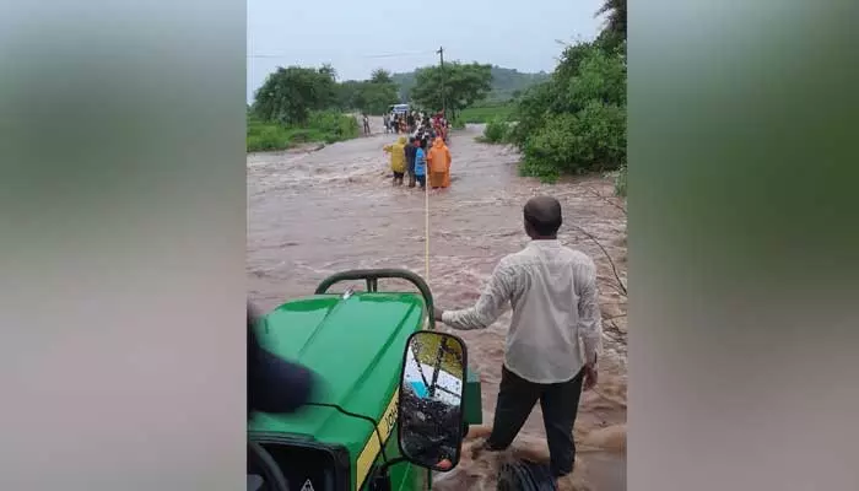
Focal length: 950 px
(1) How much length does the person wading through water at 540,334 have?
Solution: 1.46 m.
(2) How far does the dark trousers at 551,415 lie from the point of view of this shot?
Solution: 4.98 m.
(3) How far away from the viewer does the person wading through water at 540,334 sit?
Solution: 4.92 m.
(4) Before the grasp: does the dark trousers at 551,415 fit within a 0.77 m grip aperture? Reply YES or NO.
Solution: YES.
